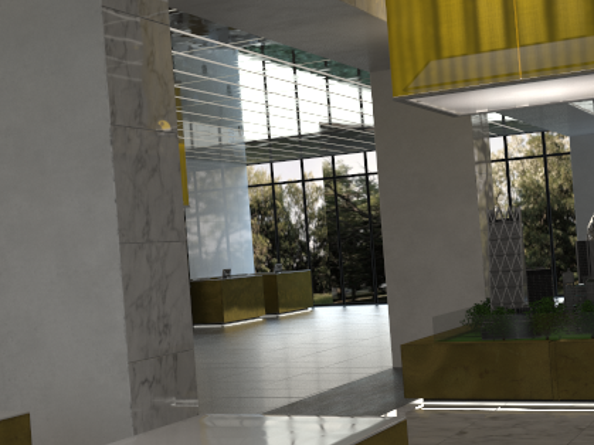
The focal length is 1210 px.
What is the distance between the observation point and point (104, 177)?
1029 cm

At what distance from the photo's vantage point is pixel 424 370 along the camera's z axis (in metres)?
17.9

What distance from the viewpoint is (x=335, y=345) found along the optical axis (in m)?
29.8

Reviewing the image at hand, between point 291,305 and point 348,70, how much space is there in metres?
20.3

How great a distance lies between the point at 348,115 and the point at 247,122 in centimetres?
276

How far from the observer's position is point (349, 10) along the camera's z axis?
17482 mm

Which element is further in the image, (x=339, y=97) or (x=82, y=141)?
(x=339, y=97)

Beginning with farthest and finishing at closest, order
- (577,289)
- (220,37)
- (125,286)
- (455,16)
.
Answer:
(220,37), (577,289), (455,16), (125,286)

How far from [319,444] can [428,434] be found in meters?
8.52

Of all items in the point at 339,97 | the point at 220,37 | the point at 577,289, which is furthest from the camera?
the point at 339,97

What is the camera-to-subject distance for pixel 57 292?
1044cm

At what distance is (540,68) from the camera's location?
17132 millimetres

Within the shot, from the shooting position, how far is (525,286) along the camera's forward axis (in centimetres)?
1986

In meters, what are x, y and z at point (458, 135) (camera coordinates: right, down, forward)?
(2.62, -1.50, 23.43)

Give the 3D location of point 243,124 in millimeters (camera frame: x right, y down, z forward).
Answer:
(-1477, -2775, 35737)

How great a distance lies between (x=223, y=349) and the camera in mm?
30004

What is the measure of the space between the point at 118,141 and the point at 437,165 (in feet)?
44.8

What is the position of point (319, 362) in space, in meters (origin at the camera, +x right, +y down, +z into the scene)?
(0.39, 2.76, 25.41)

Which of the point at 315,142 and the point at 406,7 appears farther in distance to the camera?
the point at 315,142

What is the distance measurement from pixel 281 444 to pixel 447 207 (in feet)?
55.2

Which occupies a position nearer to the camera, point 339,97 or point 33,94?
point 33,94

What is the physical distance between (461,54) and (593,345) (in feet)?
13.1

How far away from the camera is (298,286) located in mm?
47346
